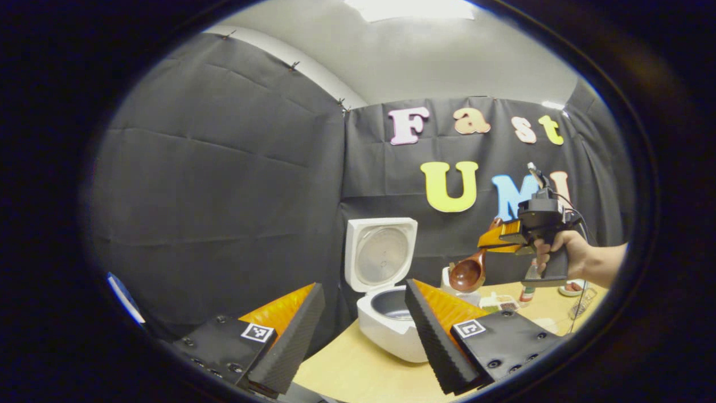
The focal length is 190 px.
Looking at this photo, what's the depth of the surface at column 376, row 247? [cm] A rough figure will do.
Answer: 52 cm
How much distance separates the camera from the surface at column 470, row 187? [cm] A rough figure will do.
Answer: 90 cm
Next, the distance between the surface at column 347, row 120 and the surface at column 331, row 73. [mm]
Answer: 1817 mm
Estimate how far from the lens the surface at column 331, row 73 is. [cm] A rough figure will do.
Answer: 220 cm
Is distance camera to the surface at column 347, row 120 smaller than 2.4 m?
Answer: yes
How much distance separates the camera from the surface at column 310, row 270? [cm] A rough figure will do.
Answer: 93 cm
